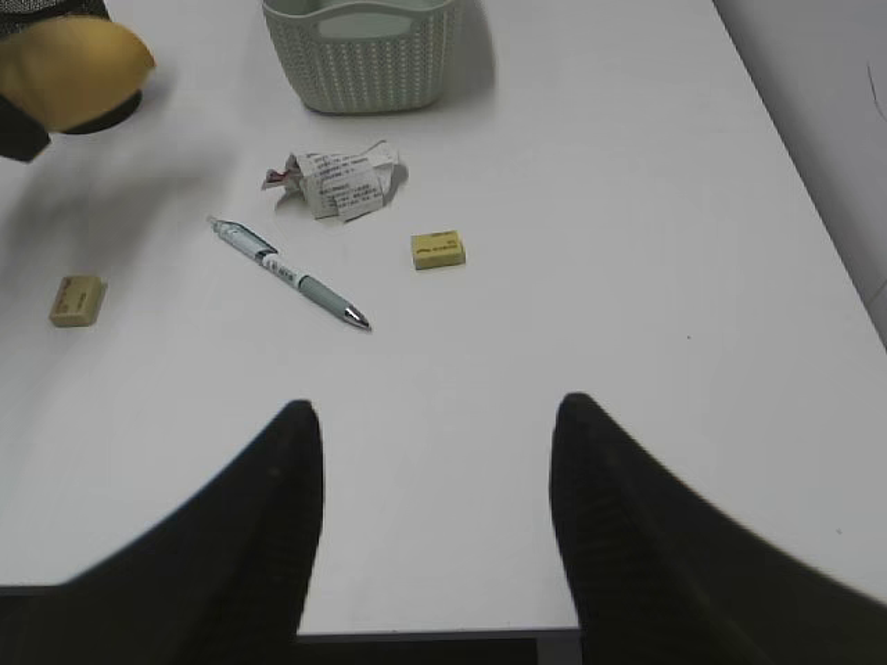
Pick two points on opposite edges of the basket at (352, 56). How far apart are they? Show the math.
Physical span ≈ 12.6 cm
Edges: (279, 56), (451, 56)
Span in pixels = 451 - 279 = 172 px
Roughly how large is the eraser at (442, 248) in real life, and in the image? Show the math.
Physical span ≈ 3.2 cm
Edges: (412, 253), (461, 246)
Span in pixels = sqrt((461 - 412)^2 + (253 - 246)^2) = 49 px
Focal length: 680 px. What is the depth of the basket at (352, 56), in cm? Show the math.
Depth = focal length * physical span / span in pixels = 680 * 12.6 / 172 = 49.8 cm
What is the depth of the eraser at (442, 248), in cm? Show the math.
Depth = focal length * physical span / span in pixels = 680 * 3.2 / 49 = 44.4 cm
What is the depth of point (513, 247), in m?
0.453
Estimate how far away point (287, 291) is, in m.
0.433
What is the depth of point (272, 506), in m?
0.088
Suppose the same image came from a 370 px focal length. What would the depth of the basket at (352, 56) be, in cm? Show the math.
Depth = focal length * physical span / span in pixels = 370 * 12.6 / 172 = 27.1 cm
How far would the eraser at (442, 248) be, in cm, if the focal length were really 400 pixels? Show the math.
Depth = focal length * physical span / span in pixels = 400 * 3.2 / 49 = 26.1 cm
